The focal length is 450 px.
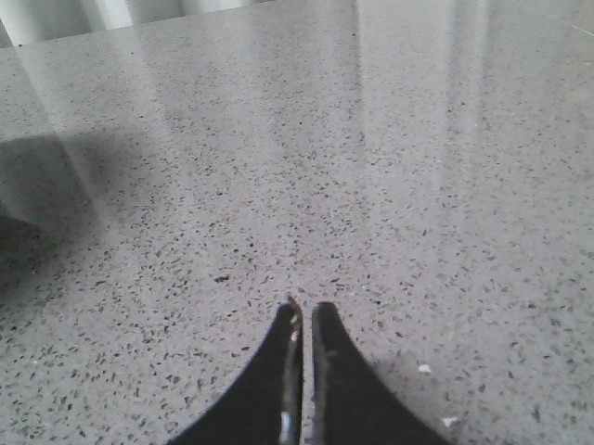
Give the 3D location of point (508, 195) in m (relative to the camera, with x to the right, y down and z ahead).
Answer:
(0.098, -0.008, 0.215)

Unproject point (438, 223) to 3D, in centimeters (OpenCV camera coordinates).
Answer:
(6.2, 0.5, 20.5)

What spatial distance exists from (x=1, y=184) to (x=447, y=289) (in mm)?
274

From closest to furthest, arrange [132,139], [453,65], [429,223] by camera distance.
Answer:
[429,223], [132,139], [453,65]

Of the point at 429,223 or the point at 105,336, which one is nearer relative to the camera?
the point at 105,336

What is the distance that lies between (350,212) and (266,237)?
42 mm

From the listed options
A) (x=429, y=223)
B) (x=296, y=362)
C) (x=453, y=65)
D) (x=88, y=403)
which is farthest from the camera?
(x=453, y=65)

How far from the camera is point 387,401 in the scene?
0.239 ft

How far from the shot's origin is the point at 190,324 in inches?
6.96

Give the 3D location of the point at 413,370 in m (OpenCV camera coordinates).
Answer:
(0.037, 0.052, 0.149)

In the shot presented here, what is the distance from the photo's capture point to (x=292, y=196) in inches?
9.35

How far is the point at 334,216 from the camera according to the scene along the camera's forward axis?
0.719 ft

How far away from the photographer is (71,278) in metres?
0.208

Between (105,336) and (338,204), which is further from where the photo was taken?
(338,204)

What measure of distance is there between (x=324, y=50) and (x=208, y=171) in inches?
8.15

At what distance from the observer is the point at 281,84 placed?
363 mm

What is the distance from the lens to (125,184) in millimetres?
269

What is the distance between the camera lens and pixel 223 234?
0.219 meters

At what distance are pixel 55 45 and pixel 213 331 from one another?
0.524 m

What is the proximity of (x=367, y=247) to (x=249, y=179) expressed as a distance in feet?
0.292

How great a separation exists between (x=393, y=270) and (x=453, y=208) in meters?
0.050

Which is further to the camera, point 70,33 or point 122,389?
point 70,33

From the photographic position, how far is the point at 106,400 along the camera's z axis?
0.155m
